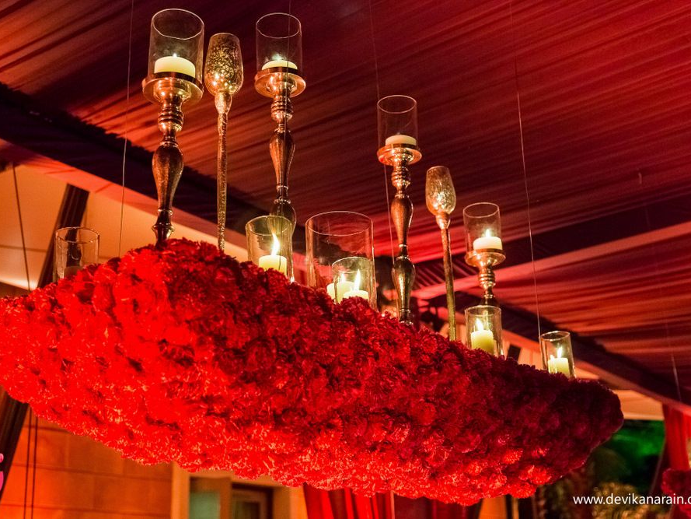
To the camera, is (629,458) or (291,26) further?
(629,458)

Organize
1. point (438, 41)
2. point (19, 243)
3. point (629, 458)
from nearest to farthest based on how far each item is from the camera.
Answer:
point (438, 41), point (19, 243), point (629, 458)

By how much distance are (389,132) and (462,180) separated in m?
1.76

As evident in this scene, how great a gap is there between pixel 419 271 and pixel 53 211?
2439 mm

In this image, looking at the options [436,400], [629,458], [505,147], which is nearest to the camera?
[436,400]

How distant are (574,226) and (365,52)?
215cm

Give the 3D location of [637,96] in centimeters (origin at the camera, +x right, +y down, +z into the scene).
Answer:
(124, -69, 372)

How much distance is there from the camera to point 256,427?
1.89 meters

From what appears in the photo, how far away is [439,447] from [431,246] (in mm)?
2954

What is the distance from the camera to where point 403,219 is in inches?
108

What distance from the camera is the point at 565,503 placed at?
10.8 metres

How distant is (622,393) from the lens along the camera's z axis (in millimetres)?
11066

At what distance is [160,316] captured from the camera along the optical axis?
5.45 ft

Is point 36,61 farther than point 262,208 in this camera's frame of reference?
No

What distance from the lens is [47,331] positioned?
6.16 feet

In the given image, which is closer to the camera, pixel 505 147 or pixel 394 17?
pixel 394 17

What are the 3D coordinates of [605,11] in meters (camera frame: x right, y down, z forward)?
(0.95, -0.91, 3.20)

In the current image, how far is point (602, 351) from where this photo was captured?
773cm

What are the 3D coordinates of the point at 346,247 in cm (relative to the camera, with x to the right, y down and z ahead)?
(0, -3, 230)

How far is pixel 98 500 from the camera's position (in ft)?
19.1

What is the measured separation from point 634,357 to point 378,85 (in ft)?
17.7

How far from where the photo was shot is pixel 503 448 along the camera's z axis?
8.55 feet

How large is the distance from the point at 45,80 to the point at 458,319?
3.76 m
